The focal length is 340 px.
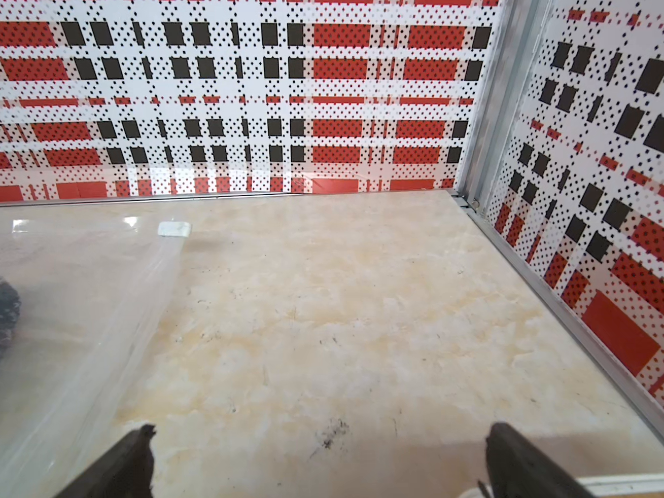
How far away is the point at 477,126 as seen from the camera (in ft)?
1.585

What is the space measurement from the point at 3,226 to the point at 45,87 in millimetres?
171

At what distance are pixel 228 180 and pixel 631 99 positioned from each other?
17.72 inches

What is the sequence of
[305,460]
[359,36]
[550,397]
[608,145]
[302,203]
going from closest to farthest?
1. [305,460]
2. [550,397]
3. [608,145]
4. [359,36]
5. [302,203]

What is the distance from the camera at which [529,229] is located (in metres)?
0.429

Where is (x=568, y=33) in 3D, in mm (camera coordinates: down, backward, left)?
(-204, -370, -240)

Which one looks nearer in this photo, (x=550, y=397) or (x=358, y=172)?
(x=550, y=397)

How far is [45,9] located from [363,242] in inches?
16.84

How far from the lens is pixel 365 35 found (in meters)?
0.427

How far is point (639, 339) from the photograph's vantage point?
1.001 ft

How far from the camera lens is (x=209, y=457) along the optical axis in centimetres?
20.4

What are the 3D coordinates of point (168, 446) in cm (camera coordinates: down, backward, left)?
(11.8, -20.8, 10.5)

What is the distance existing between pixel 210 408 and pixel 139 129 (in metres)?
0.375

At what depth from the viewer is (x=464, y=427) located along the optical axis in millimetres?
232

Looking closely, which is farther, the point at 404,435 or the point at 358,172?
the point at 358,172

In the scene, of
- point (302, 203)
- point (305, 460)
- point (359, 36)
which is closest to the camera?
point (305, 460)

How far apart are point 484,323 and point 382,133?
288mm

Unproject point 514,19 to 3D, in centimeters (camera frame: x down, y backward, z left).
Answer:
(-24.8, -41.9, -21.0)

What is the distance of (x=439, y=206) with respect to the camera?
497mm

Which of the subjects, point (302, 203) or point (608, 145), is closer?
point (608, 145)

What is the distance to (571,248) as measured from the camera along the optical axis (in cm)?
37.0

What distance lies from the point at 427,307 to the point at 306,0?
34.6cm

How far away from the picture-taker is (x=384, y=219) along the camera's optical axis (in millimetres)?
462
